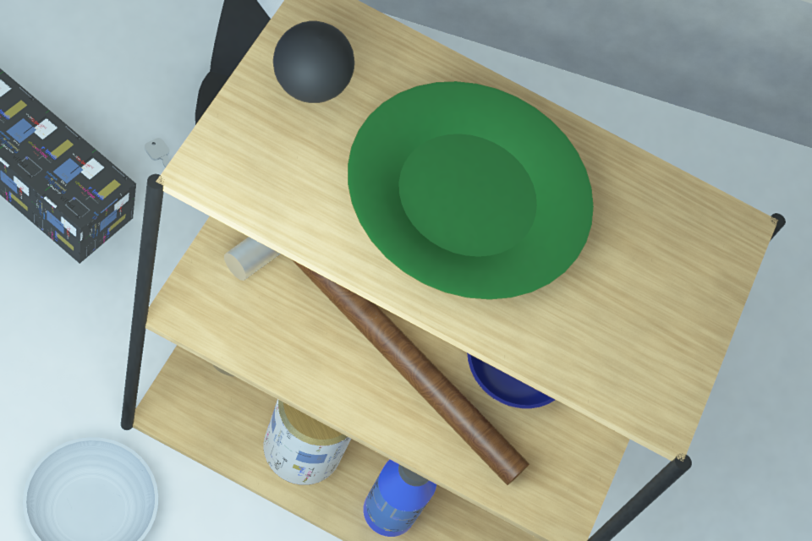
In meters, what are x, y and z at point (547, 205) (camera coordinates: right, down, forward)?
(0.100, -0.045, 1.007)

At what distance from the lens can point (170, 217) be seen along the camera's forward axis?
1.444 m

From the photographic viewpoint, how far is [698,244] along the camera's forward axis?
3.373 ft

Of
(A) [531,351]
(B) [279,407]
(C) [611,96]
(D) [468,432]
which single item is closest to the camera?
(A) [531,351]

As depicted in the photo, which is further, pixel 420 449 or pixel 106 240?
pixel 106 240

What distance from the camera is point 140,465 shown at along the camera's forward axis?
1.286 metres

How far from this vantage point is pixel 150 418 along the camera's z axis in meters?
1.332

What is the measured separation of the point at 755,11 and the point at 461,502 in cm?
69.9

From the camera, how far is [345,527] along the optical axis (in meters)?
1.323

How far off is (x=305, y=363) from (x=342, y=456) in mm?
225

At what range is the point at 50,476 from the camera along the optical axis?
127.8 cm

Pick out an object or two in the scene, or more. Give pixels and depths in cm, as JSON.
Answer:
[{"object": "key", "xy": [157, 150], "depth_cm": 147.3}, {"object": "bottle", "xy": [397, 500], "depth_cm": 125.1}]

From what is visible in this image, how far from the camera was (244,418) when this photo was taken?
53.21 inches

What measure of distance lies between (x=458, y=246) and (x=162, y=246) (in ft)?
1.728

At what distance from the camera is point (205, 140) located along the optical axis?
0.981 meters

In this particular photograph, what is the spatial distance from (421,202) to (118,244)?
0.520 m

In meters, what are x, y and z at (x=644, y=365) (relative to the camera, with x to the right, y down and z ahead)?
(0.161, 0.064, 0.971)

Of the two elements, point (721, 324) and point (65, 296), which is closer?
point (721, 324)
